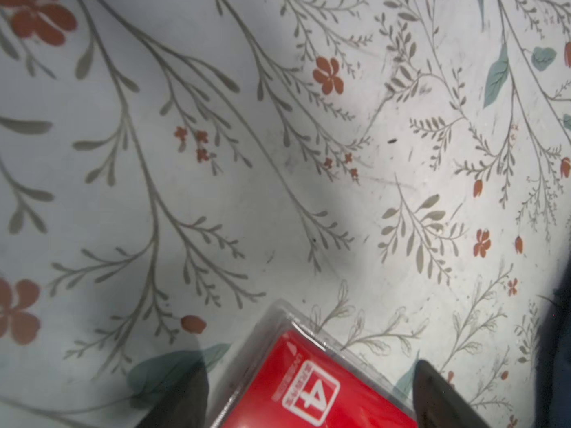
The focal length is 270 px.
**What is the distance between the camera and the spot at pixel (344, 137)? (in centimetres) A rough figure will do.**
12 cm

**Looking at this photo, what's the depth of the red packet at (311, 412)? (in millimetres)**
106 mm

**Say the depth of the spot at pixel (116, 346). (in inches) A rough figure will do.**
4 in

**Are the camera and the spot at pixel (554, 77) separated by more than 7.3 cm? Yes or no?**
yes

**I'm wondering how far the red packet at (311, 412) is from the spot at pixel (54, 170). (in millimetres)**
115 mm

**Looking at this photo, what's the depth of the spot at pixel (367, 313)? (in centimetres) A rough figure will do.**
13 cm

